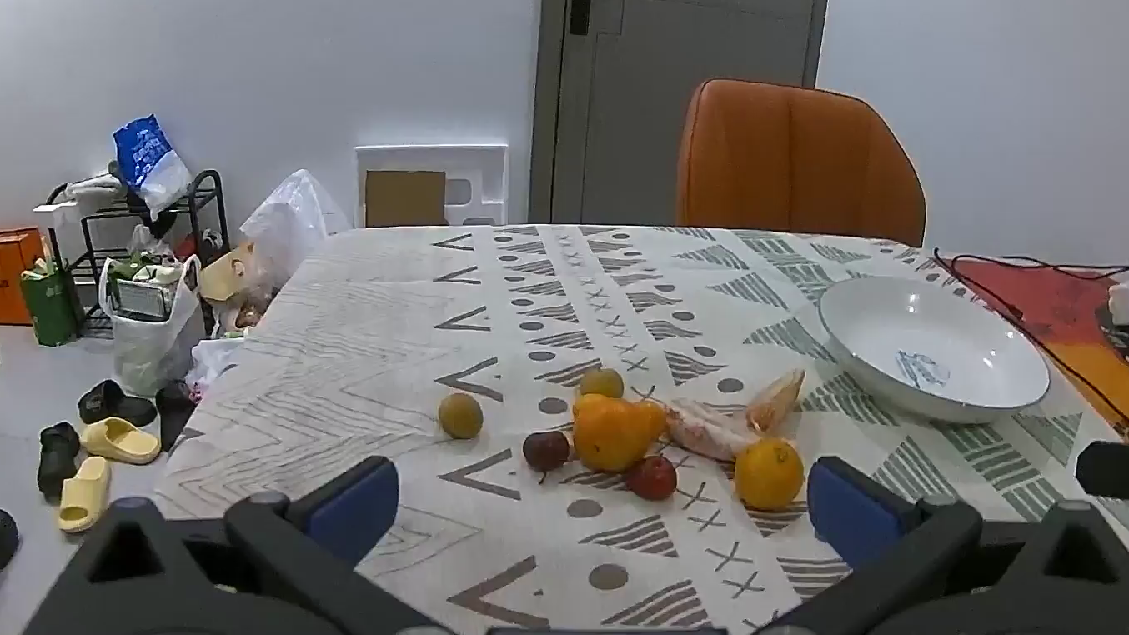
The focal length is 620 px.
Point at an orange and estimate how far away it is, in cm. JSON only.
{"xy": [768, 471], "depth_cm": 31.7}
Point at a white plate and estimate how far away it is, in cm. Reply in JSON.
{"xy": [920, 347], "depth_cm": 50.1}
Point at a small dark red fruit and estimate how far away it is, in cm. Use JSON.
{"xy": [652, 478], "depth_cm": 32.7}
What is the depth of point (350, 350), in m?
0.424
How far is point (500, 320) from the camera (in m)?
0.480
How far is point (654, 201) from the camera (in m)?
1.977
